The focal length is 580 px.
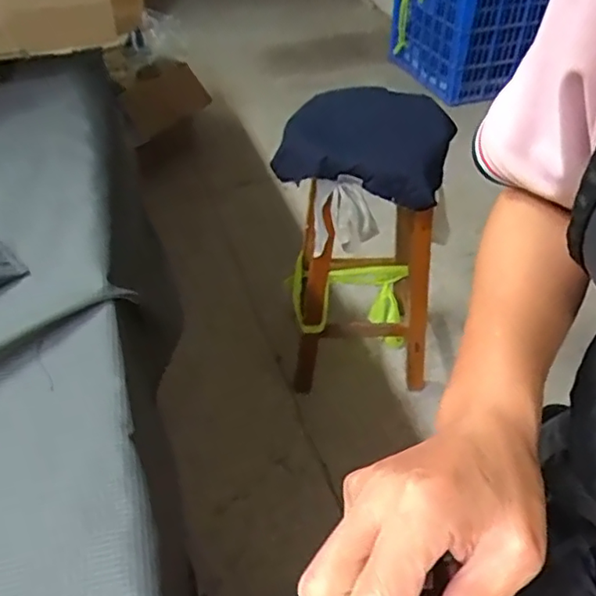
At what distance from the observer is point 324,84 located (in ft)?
8.278

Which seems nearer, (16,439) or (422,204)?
(16,439)

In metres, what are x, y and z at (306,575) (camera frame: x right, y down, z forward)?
(0.003, 0.097, 0.204)

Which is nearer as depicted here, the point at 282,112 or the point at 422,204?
the point at 422,204

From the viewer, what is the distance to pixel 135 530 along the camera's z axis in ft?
0.950

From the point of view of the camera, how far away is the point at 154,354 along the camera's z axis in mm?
568

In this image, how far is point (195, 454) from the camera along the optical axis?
1134mm

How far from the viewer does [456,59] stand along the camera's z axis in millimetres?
2108

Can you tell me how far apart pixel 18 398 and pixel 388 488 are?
256 mm

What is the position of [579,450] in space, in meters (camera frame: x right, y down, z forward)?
(0.139, 0.075, 0.287)

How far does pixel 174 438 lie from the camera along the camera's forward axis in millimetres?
1112

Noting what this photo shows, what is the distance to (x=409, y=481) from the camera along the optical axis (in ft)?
0.687

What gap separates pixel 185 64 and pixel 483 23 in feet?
3.514

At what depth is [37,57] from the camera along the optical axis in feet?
2.448

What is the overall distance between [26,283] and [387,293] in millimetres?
1030

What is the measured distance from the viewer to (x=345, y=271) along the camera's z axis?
1.342m

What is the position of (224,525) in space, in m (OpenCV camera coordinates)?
(-0.140, 0.430, 1.102)

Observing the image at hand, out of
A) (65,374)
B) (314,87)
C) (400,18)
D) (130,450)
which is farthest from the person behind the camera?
(314,87)

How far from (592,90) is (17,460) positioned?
0.358 metres

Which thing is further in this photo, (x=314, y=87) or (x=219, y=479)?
(x=314, y=87)

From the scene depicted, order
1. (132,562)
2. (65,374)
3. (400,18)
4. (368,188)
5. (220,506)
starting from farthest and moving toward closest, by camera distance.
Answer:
(400,18) → (220,506) → (368,188) → (65,374) → (132,562)

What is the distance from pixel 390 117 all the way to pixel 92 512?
86.5cm

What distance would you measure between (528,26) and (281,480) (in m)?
1.911
